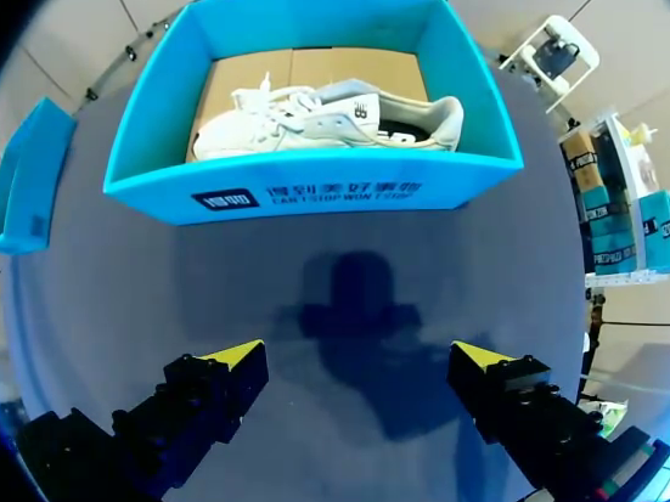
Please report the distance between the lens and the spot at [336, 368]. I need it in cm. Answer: 27.9 centimeters.
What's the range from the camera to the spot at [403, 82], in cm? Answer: About 32.5 centimeters from the camera.
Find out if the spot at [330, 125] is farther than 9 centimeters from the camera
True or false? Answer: True
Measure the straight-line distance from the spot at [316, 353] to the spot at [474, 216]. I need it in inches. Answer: About 10.7 inches.
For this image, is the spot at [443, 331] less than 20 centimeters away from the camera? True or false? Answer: False
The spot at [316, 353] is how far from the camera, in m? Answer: 0.280 meters or so.
